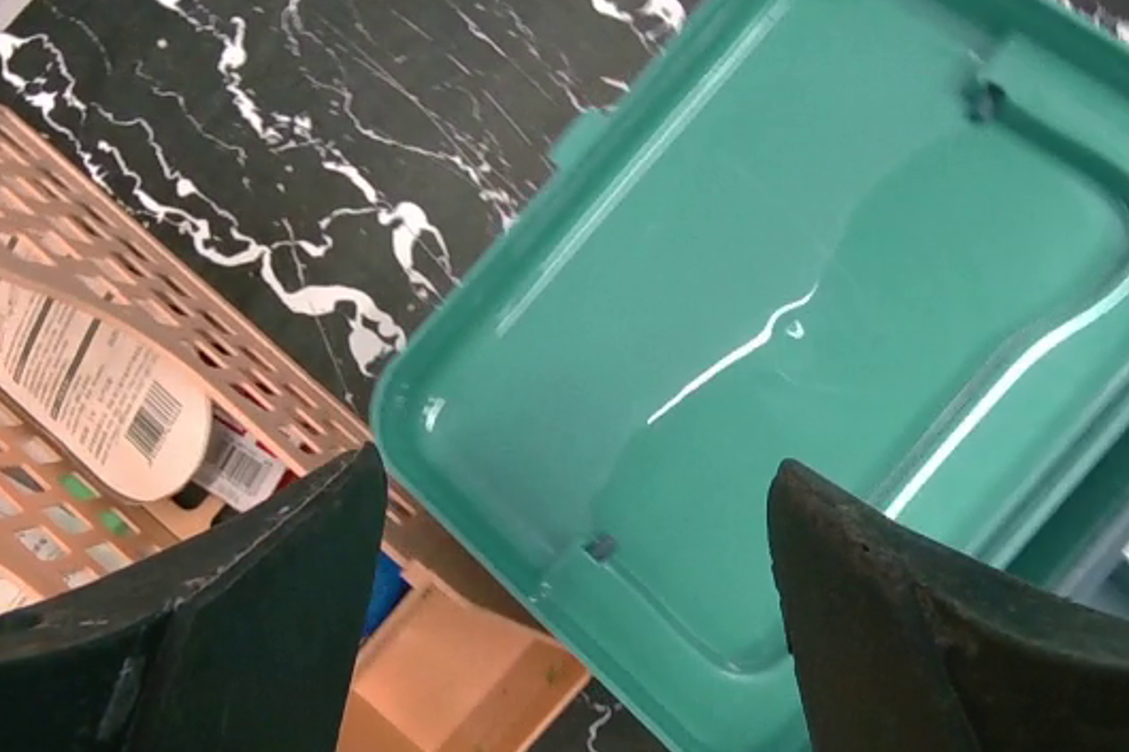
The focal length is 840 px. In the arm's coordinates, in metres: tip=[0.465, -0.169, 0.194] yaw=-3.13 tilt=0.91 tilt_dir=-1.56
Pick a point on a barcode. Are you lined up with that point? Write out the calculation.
Barcode: at (158, 412)
Where the gripper would land if it went straight down: (580, 448)
Offset right in the picture ≈ -0.146 m
Offset up in the picture ≈ 0.010 m
Picture right, in the arm's axes = (cos(yaw), sin(yaw)) = (cos(-3.13), sin(-3.13)) = (-1.000, -0.012)
Picture up, in the arm's axes = (-sin(yaw), cos(yaw)) = (0.012, -1.000)
Move = offset right × picture right + offset up × picture up = -0.146 × (-1.000, -0.012) + 0.010 × (0.012, -1.000) = (0.146, -0.008) m
Target = tip + move = (0.465, -0.169) + (0.146, -0.008) = (0.611, -0.177) m
Length of the move = √(0.146² + (-0.008)²) = 0.146 m
Lined up (within 0.02 m)? 0.146 ≥ 0.02, so no
